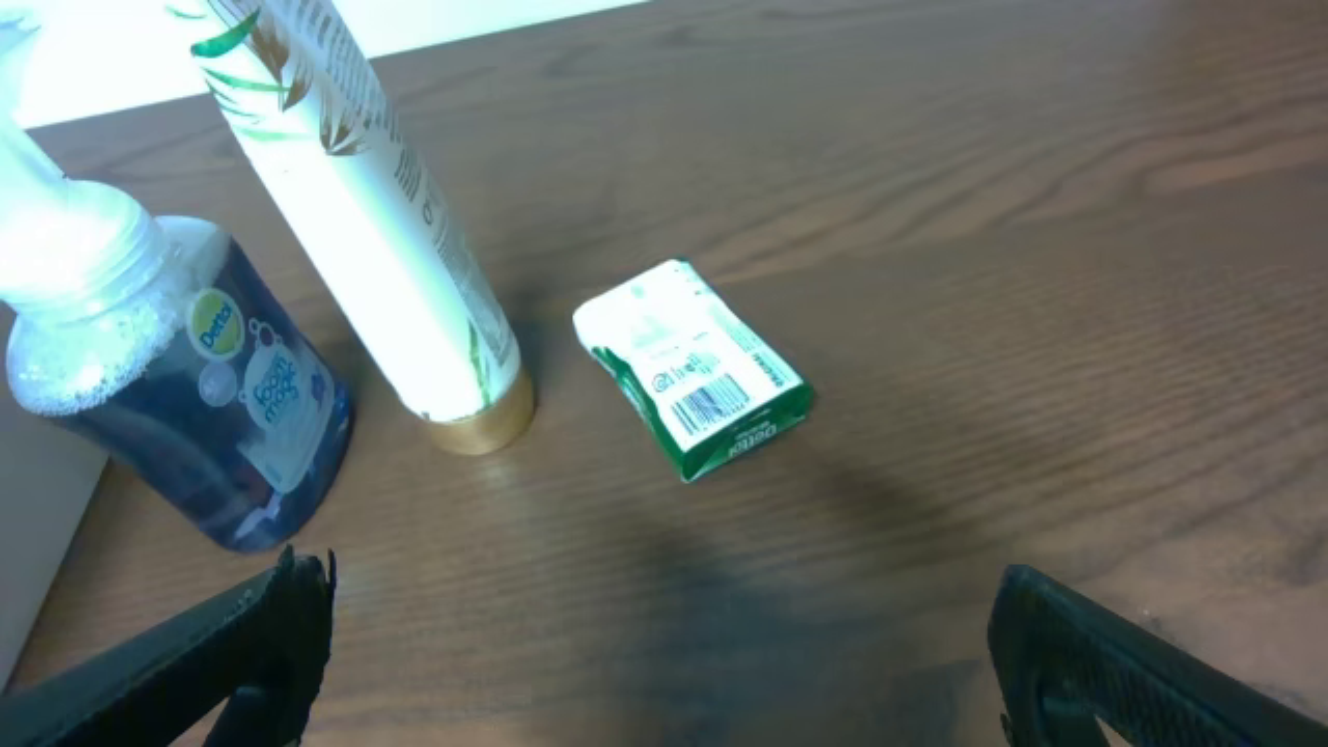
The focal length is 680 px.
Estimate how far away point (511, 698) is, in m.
0.21
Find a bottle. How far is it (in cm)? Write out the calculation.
Pixel: (158, 360)
Endpoints: (75, 430), (217, 228)
Size in the image = √((217 − 75)² + (430 − 228)²) = 247 px
Real size ≈ 7.5 cm
Distance from the camera = focal length × real size ÷ size in the image = 680 × 7.5 ÷ 247 = 20.6 cm
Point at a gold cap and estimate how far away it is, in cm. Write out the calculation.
Pixel: (478, 434)
Endpoints: (441, 447), (531, 396)
Size in the image = √((531 − 441)² + (447 − 396)²) = 103 px
Real size ≈ 4.0 cm
Distance from the camera = focal length × real size ÷ size in the image = 680 × 4.0 ÷ 103 = 26.4 cm
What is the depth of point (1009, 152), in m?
0.35
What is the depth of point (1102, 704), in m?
0.07
